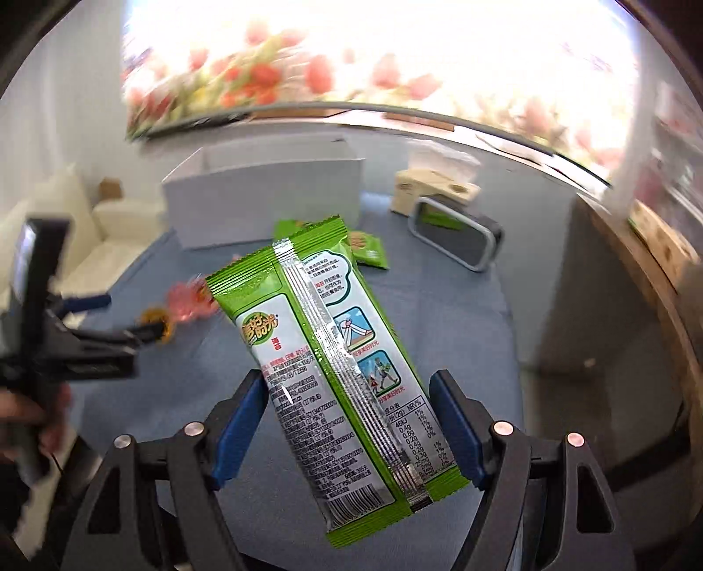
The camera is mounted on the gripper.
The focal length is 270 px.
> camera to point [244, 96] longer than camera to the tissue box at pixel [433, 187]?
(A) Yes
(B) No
(A) Yes
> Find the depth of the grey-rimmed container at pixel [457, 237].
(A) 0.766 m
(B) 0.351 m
(B) 0.351 m
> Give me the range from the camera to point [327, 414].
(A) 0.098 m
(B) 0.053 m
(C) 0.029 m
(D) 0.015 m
(A) 0.098 m
